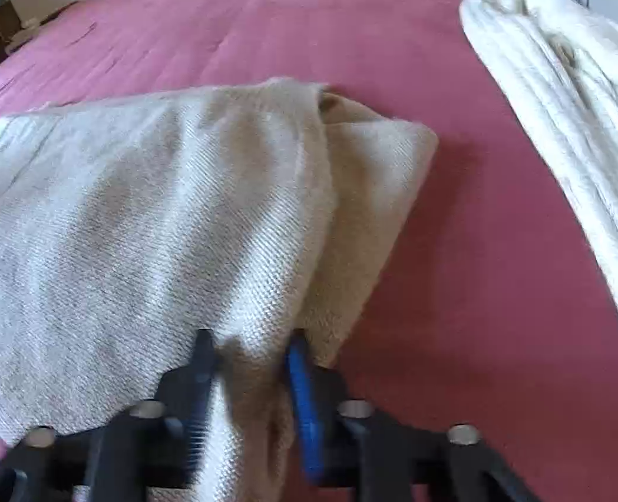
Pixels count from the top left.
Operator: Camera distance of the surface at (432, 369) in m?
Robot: 0.127 meters
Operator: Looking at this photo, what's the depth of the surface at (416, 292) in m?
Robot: 0.148 meters
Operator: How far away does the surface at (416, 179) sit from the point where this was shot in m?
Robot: 0.168 meters
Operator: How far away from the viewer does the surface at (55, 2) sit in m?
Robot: 1.352 meters
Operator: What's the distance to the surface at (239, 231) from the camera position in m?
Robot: 0.137 meters
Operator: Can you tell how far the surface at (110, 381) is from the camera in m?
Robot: 0.116 meters
